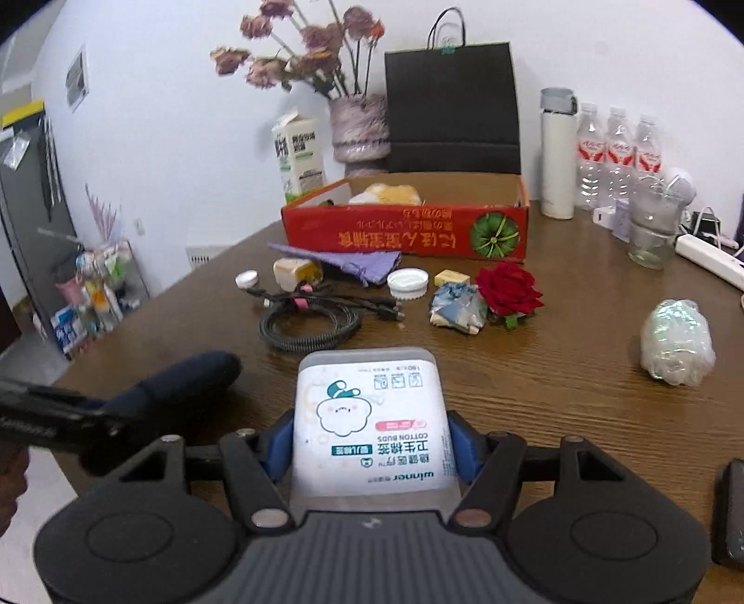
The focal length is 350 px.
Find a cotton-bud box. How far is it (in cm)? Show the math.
Location: (370, 419)
Endpoints: (294, 431), (452, 432)
Size in pixels = sqrt((452 - 294)^2 + (432 - 431)^2) = 158 px
Physical size ≈ 5.4 cm
Depth = focal length * physical size / size in pixels = 350 * 5.4 / 158 = 12.0 cm
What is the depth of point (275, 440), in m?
0.10
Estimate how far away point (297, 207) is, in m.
0.44
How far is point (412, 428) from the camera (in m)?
0.11
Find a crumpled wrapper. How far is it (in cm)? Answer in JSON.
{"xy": [458, 305], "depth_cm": 26.7}
